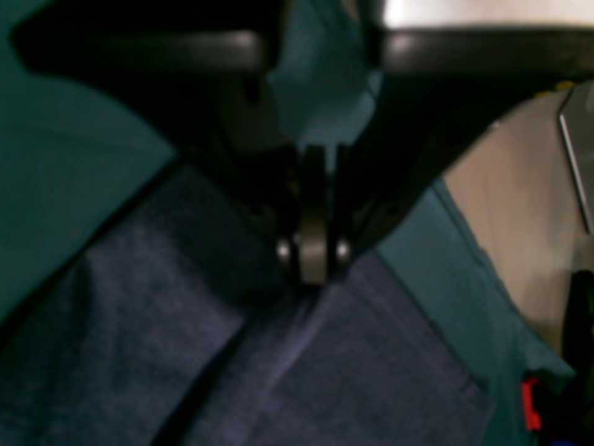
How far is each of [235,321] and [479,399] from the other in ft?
0.96

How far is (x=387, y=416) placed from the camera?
25.7cm

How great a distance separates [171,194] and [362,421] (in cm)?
21.2

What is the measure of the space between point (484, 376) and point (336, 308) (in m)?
0.23

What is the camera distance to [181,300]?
17.2 cm

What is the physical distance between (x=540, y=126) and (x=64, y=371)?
0.56 m

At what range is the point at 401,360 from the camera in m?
0.27

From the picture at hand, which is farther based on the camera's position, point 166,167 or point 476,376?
point 476,376

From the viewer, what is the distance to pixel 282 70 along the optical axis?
214mm

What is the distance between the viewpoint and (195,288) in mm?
175

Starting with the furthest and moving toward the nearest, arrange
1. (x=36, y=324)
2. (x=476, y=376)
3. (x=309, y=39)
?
(x=476, y=376), (x=309, y=39), (x=36, y=324)

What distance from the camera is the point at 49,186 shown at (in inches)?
5.95

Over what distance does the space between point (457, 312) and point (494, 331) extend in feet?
0.25

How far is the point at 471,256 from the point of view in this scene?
33.5 cm

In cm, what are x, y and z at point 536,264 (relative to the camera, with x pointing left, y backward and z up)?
(-32.3, -41.8, -5.6)

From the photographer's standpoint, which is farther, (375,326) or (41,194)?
(375,326)

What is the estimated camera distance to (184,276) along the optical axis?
0.17m

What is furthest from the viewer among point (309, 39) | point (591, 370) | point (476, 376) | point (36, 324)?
point (591, 370)

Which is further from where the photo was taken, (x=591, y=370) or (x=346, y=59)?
(x=591, y=370)

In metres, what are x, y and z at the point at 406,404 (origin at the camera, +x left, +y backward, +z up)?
(-0.092, -0.270, -0.154)

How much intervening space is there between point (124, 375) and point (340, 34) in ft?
0.83

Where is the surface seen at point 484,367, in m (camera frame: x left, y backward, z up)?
(-0.203, -0.341, -0.157)

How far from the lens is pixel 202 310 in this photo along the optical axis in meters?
0.18
